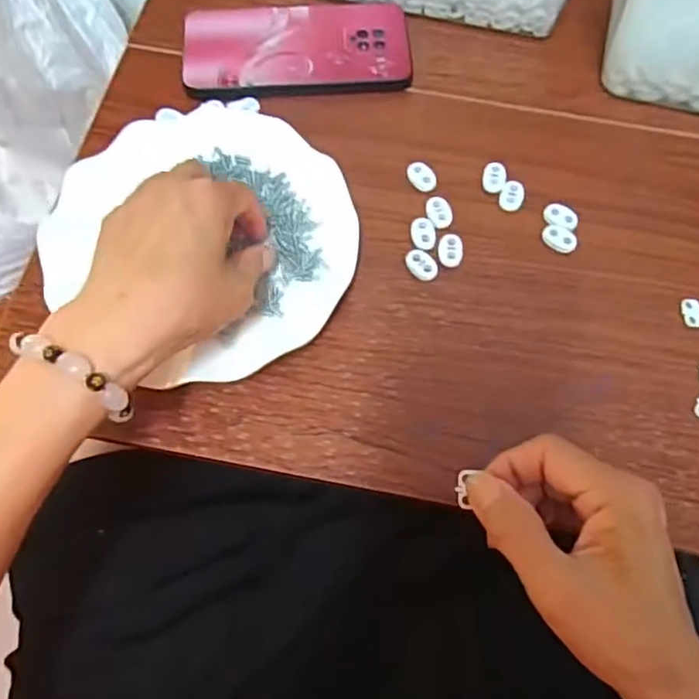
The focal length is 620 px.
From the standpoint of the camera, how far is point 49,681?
0.390 metres

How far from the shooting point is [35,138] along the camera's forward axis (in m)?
0.667

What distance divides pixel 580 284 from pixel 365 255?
0.139 meters

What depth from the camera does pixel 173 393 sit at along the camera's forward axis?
0.367 metres

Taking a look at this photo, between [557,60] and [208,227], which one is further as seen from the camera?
[557,60]

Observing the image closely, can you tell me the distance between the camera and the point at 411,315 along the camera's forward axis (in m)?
0.385

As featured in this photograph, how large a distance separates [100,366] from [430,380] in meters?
0.185

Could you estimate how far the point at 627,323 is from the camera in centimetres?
38.2

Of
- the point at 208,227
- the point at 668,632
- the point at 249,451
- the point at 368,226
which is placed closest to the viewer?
the point at 668,632

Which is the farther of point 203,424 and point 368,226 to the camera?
point 368,226

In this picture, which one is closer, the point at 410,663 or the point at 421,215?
the point at 421,215

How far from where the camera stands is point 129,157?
15.75 inches

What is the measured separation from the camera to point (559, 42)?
458 millimetres

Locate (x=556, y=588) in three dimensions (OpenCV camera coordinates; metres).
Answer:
(0.088, 0.101, 0.261)

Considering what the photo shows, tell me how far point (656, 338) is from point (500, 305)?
0.097 m

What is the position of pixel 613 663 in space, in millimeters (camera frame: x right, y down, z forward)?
(108, 129, 253)

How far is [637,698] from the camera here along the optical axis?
0.253 m

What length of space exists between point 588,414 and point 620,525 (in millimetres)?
112

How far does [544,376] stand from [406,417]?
0.088 metres

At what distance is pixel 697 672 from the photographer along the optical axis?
25.2 centimetres

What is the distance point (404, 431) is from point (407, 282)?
0.097m

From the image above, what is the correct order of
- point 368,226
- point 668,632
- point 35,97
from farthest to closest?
point 35,97, point 368,226, point 668,632

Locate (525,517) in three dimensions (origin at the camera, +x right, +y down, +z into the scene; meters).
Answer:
(0.078, 0.074, 0.272)
